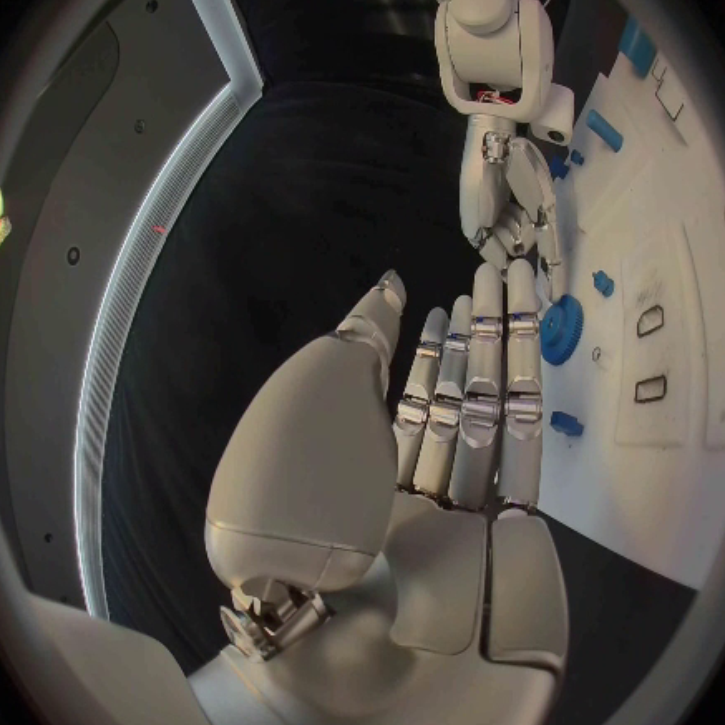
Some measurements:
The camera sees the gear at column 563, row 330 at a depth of 6.5 inches.
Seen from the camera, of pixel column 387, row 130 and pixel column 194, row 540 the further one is pixel column 387, row 130.
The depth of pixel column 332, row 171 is 28.6 inches.
